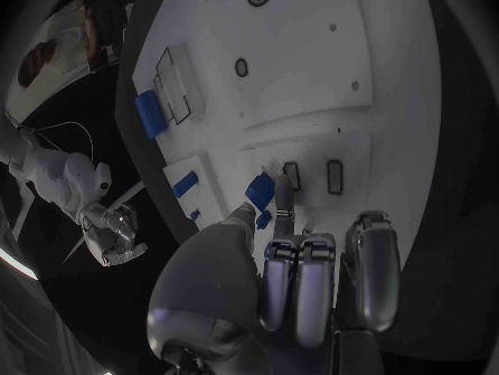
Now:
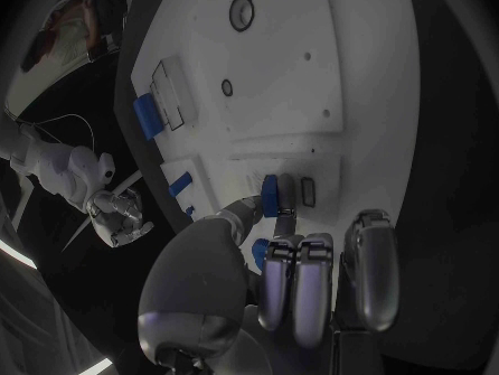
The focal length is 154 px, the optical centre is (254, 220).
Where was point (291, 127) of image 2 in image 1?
[316, 103]
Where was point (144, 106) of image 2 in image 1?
[147, 103]
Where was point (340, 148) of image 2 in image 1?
[369, 125]
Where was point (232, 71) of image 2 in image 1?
[247, 49]
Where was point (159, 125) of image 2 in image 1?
[162, 123]
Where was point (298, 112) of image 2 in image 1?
[324, 86]
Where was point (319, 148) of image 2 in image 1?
[346, 126]
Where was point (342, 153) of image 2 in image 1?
[371, 132]
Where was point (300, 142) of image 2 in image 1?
[324, 122]
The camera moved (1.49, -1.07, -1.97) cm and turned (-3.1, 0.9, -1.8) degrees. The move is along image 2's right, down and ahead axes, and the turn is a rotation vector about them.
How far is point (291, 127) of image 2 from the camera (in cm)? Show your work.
In image 1: (316, 103)
Lens distortion: too large to triangulate
Depth by eye ~ 10.3 cm
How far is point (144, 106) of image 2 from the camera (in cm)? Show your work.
In image 1: (147, 103)
Lens distortion: too large to triangulate
Depth by eye ~ 18.1 cm
